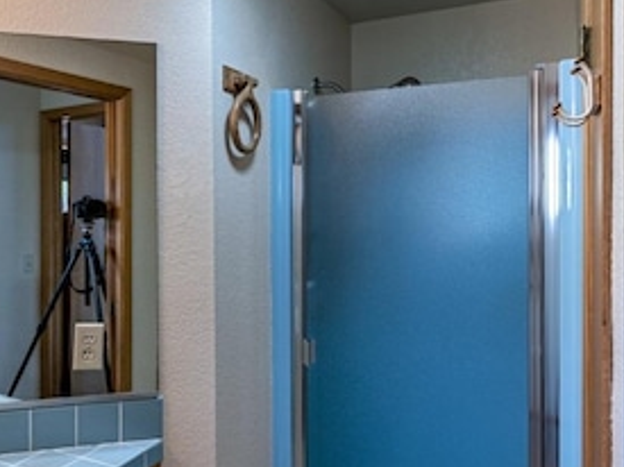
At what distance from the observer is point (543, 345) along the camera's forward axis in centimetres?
171

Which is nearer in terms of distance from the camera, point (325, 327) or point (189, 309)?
point (189, 309)

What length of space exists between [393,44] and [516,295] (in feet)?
4.50

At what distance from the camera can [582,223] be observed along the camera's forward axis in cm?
147

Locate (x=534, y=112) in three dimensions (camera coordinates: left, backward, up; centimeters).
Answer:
(-61, -168, 35)

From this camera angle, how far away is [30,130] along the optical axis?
1.46 m

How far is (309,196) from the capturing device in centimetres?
195

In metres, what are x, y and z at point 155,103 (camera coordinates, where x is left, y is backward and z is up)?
(0.43, -1.51, 0.36)

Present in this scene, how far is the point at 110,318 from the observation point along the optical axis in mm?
1547

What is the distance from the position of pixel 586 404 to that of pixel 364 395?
2.32 feet

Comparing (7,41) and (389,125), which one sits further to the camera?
(389,125)

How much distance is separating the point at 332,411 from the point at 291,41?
1.29 metres

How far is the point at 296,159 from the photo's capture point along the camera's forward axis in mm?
1927

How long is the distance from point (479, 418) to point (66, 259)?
128cm

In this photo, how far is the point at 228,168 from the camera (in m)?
1.63

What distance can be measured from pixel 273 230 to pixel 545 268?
819 mm

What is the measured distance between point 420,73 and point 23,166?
1752 millimetres

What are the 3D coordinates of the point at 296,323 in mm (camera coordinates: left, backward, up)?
(68, -1940, -293)

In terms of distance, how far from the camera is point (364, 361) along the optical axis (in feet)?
6.28

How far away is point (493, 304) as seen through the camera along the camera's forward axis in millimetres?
1756

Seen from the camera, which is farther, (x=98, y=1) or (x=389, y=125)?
(x=389, y=125)
